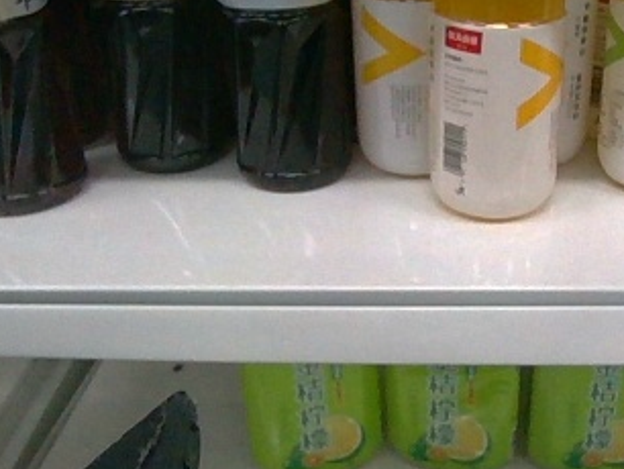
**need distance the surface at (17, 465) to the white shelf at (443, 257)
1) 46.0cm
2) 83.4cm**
1

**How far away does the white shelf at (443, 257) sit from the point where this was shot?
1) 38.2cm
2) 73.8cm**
1

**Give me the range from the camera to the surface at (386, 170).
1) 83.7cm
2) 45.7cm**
2

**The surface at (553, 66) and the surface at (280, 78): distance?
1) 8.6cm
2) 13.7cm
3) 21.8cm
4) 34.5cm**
2

